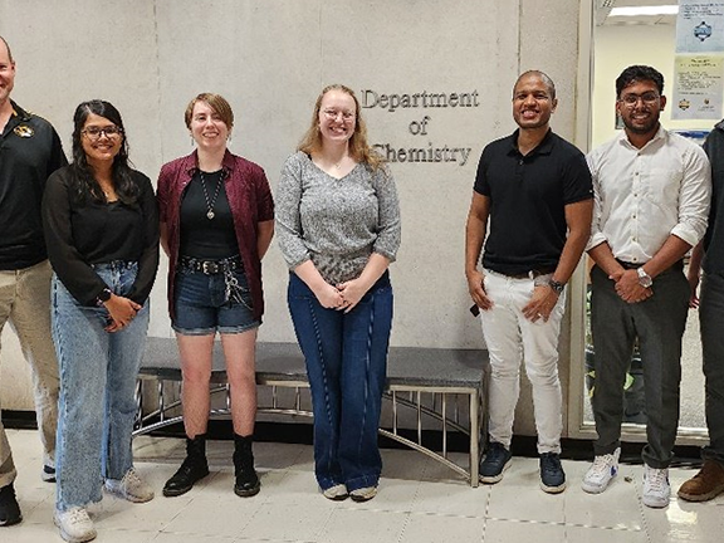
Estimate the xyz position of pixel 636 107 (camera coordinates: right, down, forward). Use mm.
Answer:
(1027, -614, 2952)

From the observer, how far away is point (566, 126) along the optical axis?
351 cm

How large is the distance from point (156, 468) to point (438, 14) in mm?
2425

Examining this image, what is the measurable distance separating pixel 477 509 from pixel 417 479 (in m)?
0.39

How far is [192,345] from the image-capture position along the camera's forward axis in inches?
128

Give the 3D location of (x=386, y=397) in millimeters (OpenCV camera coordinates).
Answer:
(118, 605, 3805)

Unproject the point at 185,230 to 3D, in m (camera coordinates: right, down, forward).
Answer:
(-0.70, -0.16, 3.16)

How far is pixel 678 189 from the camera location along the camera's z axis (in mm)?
2978

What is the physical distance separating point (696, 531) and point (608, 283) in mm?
974

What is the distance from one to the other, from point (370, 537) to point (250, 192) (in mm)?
1405

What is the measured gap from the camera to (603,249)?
3.08 metres

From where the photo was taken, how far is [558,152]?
3081 millimetres

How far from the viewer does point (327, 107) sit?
3042 millimetres

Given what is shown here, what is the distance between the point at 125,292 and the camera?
293cm

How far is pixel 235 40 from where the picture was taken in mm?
3773

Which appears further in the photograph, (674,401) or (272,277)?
(272,277)

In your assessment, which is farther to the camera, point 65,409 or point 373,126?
point 373,126

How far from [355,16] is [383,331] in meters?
1.49

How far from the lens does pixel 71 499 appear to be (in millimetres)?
2966

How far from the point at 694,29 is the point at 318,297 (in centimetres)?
201
